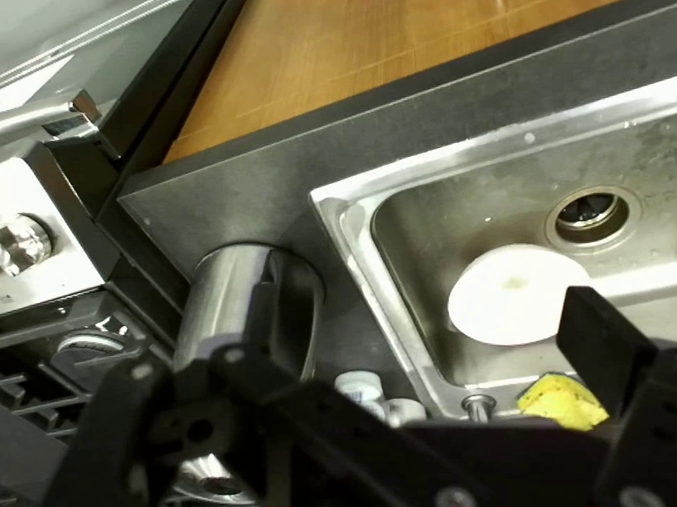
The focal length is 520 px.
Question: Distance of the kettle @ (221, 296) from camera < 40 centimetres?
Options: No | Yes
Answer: No

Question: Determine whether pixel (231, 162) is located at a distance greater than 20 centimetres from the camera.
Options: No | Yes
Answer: Yes

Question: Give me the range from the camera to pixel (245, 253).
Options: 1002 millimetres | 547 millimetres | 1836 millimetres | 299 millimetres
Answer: 547 millimetres

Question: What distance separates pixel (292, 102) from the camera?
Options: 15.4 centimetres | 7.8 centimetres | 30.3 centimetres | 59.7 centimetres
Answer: 59.7 centimetres

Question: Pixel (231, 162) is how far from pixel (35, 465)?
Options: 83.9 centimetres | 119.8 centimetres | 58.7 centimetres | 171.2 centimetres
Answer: 58.7 centimetres

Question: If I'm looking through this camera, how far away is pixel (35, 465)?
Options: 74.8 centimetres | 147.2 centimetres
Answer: 74.8 centimetres

